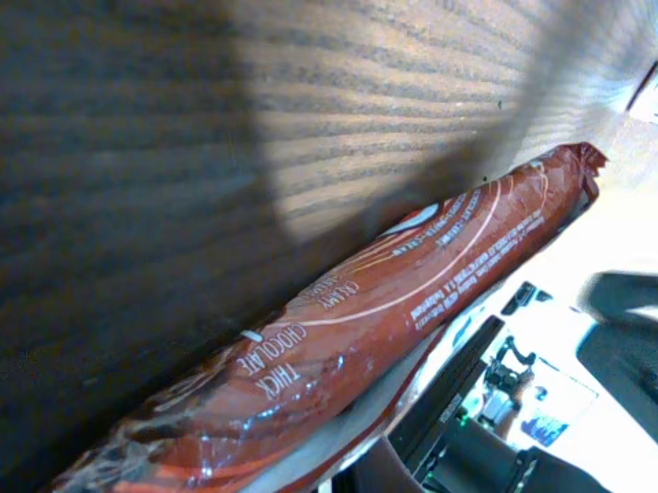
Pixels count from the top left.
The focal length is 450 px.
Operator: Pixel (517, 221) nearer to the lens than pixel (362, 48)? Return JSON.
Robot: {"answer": false}
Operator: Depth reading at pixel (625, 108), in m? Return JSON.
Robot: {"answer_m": 0.560}
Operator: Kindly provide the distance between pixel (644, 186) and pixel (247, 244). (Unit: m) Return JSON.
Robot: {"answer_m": 0.871}
